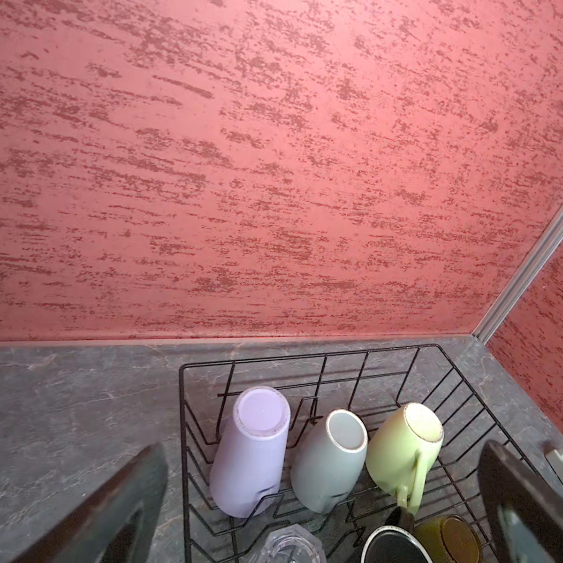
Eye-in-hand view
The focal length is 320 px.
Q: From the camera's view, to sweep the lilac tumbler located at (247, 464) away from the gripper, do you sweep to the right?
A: no
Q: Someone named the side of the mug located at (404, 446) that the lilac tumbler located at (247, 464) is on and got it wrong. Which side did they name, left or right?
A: right
